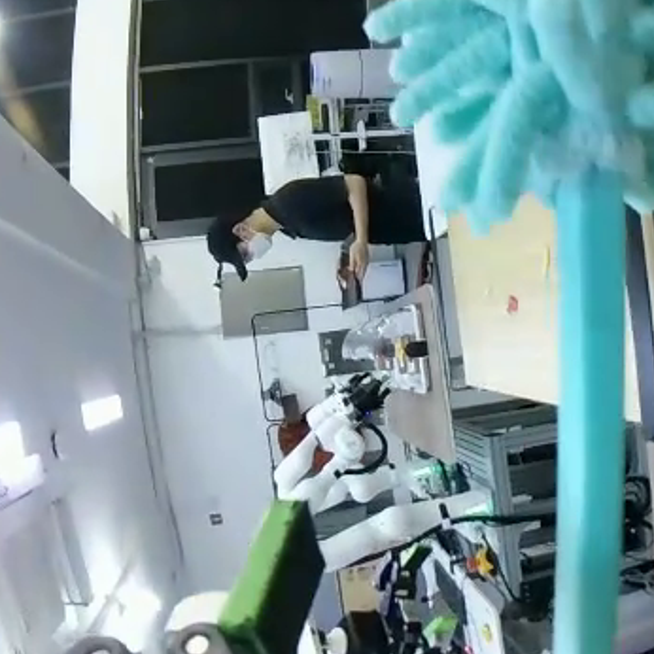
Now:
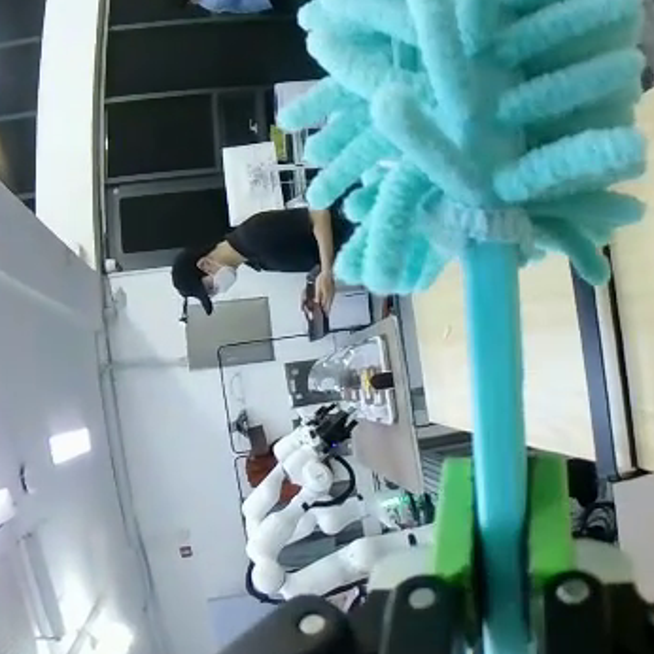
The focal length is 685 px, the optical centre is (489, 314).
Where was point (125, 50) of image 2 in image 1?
[160, 20]
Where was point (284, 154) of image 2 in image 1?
[320, 123]
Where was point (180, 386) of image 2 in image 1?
[213, 354]
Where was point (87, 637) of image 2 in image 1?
[115, 603]
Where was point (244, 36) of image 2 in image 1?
[281, 7]
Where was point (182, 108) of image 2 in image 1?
[217, 78]
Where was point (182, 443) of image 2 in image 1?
[214, 411]
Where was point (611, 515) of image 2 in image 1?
[642, 489]
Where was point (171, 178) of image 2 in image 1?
[206, 147]
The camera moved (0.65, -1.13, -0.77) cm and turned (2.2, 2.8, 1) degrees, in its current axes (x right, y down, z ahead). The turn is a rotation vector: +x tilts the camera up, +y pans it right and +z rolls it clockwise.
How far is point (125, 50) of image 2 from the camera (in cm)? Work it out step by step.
Match in image 1: (160, 20)
Lens distortion: too large to triangulate
Estimated depth ≈ 453.7 cm
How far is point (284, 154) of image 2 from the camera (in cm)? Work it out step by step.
Match in image 1: (320, 123)
Lens distortion: too large to triangulate
Estimated depth ≈ 440.2 cm
